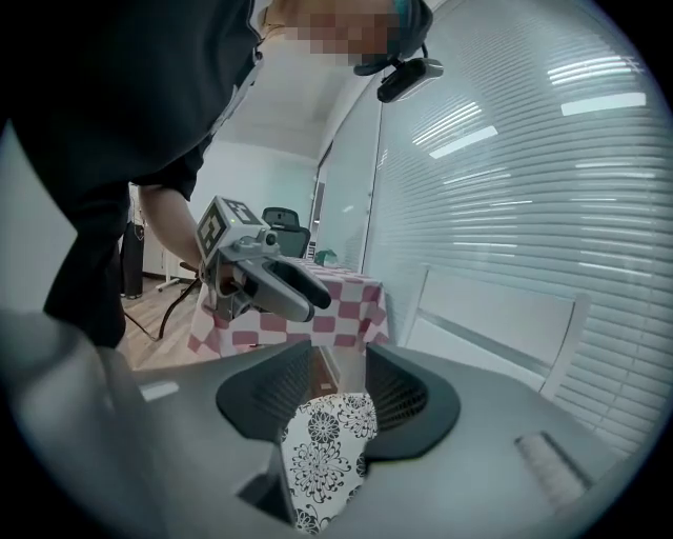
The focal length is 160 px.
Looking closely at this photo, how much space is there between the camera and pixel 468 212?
333 millimetres

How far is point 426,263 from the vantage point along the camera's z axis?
0.460 metres

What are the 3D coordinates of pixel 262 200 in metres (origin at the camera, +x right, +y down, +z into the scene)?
(-1.274, -1.066, 2.482)

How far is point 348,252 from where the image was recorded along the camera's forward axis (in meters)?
0.986

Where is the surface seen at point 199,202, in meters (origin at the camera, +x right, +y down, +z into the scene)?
(-2.384, -1.035, 2.133)

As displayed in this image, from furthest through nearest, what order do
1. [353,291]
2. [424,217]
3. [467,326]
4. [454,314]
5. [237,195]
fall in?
[237,195], [353,291], [424,217], [454,314], [467,326]

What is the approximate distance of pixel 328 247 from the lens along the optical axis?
139.7 centimetres

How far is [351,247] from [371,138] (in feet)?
2.335

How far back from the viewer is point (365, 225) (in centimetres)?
80.7

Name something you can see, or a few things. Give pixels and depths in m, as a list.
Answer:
- office chair [283, 226]: 1.193 m

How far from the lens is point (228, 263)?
143 millimetres

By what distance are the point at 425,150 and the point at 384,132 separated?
40.1 cm

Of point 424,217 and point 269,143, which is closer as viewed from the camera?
point 424,217

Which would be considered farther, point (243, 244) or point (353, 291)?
point (353, 291)

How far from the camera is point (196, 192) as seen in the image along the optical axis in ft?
6.870

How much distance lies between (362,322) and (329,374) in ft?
2.344

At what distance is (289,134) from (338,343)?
3.610m

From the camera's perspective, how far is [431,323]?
0.331 m
